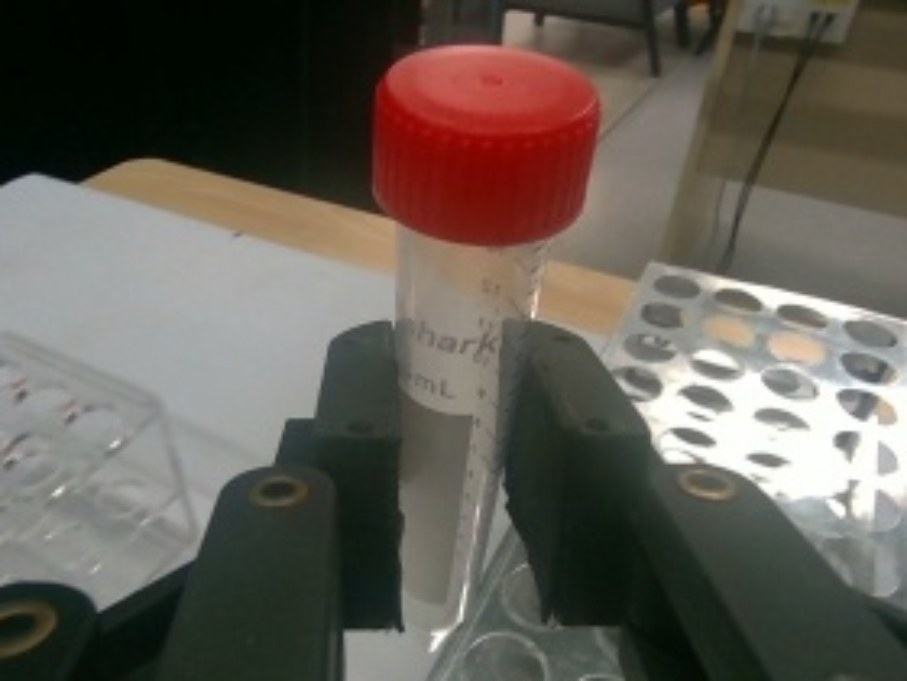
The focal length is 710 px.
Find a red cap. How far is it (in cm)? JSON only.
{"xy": [484, 108], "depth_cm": 5.9}
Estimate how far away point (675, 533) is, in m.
0.07
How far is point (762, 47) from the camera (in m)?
1.25
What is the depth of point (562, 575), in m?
0.08
